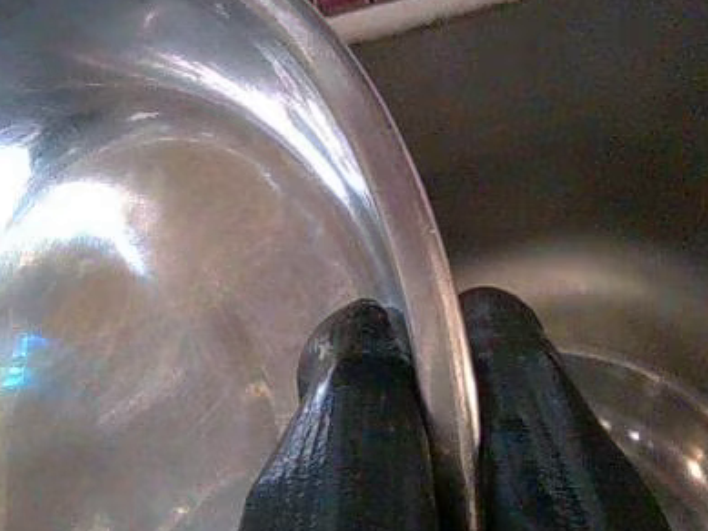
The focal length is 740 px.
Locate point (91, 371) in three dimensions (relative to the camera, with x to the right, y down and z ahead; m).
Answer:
(-0.053, 0.022, 0.148)

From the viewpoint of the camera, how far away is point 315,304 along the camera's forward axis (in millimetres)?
114

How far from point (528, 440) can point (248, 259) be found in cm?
7.2

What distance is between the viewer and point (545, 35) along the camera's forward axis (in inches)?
8.95

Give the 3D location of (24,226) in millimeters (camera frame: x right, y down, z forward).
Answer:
(-73, -9, 162)

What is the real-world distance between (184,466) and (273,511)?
7.1cm

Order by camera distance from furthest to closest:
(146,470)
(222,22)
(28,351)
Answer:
(28,351), (146,470), (222,22)

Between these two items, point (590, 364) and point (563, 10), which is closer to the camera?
point (563, 10)

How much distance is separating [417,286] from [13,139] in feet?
0.388

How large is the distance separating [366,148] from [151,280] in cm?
7.8

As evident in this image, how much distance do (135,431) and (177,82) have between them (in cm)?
6.5

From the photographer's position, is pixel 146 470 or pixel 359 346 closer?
pixel 359 346

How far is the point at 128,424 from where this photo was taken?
0.456 feet

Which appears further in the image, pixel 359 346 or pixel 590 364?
pixel 590 364

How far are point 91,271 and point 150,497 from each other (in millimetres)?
49

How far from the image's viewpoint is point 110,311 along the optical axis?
148 mm

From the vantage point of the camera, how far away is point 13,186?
0.161 m

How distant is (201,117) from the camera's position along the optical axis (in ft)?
0.433

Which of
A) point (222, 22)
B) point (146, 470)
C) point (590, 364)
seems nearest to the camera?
point (222, 22)

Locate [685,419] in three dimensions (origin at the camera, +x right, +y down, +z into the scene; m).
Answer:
(0.127, 0.059, 0.276)

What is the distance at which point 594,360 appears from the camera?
11.66 inches

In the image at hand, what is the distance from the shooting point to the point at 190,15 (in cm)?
11.3

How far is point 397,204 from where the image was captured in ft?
0.249
